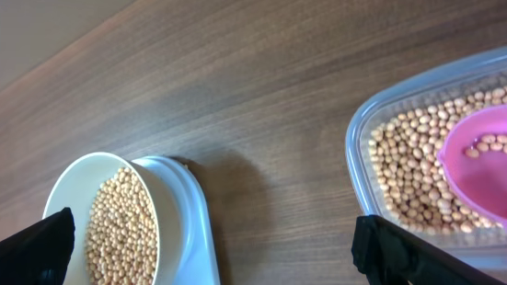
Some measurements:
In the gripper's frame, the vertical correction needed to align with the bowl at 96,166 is 4.4 in down.
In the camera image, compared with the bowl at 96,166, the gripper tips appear lower.
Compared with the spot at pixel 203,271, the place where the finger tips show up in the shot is higher.
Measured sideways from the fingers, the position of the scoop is 6.9 in right.
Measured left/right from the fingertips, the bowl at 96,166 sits 5.3 in left.
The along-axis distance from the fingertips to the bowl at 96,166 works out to 7.9 in.
